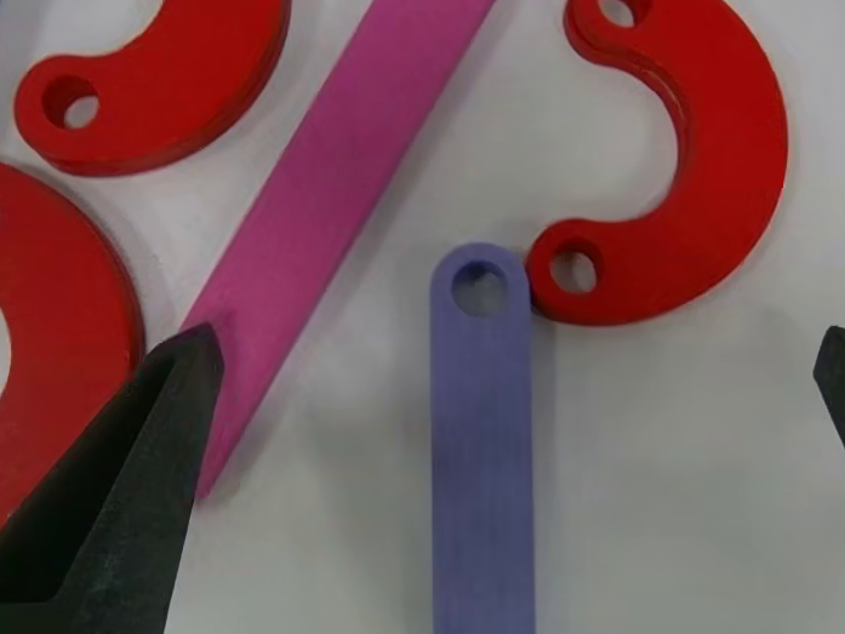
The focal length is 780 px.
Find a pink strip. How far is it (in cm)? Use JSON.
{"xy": [335, 169], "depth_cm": 13.7}
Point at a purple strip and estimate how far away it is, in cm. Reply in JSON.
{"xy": [480, 341], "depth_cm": 13.7}
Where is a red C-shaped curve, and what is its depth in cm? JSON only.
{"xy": [663, 253], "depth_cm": 14.2}
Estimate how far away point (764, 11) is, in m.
0.152
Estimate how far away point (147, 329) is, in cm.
14.0
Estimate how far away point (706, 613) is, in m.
0.144
